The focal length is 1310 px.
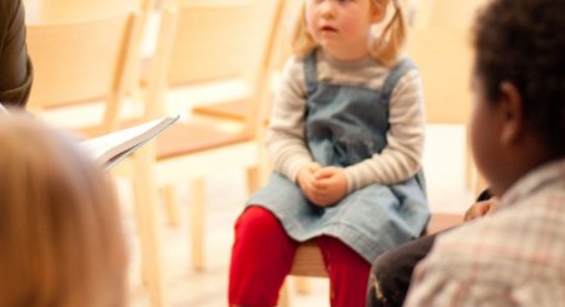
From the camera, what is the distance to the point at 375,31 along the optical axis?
2622 mm

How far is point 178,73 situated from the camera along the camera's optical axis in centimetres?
325

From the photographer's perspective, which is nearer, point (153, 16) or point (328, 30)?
point (328, 30)

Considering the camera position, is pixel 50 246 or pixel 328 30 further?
pixel 328 30

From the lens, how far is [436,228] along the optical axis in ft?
8.45

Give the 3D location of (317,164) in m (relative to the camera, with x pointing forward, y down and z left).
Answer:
(2.53, 0.02, -0.07)

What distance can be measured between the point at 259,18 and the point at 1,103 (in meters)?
1.23

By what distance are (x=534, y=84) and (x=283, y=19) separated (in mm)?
2258

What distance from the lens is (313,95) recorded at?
262cm

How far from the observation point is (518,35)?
1.24 m

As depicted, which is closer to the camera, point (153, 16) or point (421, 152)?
point (421, 152)

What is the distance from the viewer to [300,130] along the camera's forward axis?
2632 mm

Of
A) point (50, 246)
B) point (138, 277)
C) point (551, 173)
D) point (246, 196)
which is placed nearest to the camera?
point (50, 246)

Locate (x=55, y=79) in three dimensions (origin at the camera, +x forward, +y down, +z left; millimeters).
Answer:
(2898, -164, 505)

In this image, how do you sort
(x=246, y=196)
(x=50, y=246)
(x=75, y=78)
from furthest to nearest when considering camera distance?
(x=246, y=196), (x=75, y=78), (x=50, y=246)

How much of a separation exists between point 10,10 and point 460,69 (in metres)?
1.10

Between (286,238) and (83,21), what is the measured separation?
77 cm

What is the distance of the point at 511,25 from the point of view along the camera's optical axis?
1.25 meters

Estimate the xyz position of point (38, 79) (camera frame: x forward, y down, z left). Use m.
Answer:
(2.85, -0.16, 0.54)

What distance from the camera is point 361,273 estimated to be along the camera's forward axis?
94.5 inches

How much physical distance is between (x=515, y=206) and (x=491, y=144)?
7 cm

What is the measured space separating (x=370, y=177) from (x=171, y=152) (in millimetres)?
832

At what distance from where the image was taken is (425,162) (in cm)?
490
